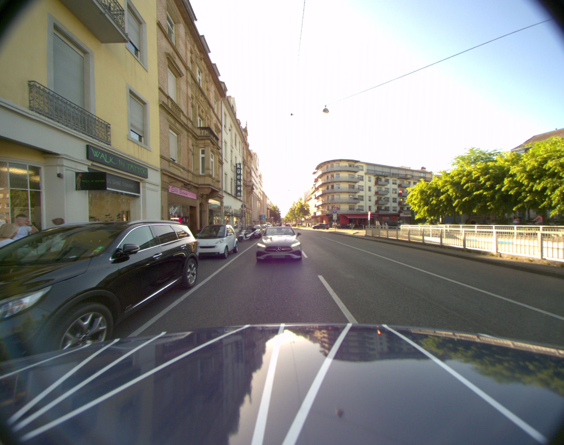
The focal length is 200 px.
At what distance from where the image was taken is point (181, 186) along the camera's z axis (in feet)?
43.7

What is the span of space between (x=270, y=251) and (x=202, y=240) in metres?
3.37

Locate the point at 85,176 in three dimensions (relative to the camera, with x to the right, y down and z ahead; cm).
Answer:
(-644, -158, 644)

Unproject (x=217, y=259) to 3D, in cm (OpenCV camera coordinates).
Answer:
(-307, 164, 923)

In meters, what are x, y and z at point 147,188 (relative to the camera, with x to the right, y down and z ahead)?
(-6.83, -1.85, 9.95)

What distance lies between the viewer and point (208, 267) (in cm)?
769

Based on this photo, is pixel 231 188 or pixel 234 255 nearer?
pixel 234 255

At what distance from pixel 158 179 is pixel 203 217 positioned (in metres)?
6.71

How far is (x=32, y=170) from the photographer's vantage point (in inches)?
232

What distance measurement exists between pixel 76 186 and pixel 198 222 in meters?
9.22

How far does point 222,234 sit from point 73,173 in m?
5.68

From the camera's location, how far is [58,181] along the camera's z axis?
6047mm

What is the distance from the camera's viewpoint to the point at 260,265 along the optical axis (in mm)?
7908

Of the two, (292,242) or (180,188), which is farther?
(180,188)

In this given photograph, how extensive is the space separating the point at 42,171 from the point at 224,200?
17.0 metres

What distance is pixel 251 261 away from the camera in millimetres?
8782

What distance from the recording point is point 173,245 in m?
4.45

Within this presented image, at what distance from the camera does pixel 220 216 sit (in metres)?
21.8

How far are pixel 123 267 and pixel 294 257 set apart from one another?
5594 millimetres

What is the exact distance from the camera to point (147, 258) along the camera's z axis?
3.39 meters

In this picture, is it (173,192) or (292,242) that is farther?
(173,192)

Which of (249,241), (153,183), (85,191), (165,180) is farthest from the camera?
(249,241)

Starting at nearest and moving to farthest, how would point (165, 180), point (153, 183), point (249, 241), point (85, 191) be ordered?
point (85, 191), point (153, 183), point (165, 180), point (249, 241)
